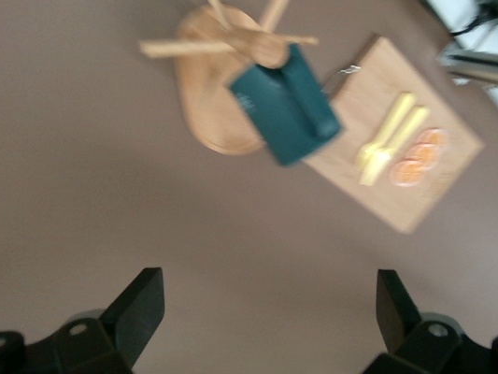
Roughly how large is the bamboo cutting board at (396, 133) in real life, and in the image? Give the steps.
True span ≈ 24.1 cm
Opposite edges: (348, 193), (432, 89)
Apparent span = √((432 − 348)² + (193 − 89)²) = 134 px
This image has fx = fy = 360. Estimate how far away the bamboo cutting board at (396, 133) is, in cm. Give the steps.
Depth = focal length × true span / apparent span = 360 × 24.1 / 134 = 64.7 cm
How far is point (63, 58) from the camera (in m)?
0.466
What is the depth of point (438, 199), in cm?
76.3
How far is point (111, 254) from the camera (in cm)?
57.8
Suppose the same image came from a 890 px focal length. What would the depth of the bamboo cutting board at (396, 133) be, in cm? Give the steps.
Depth = focal length × true span / apparent span = 890 × 24.1 / 134 = 160.1 cm
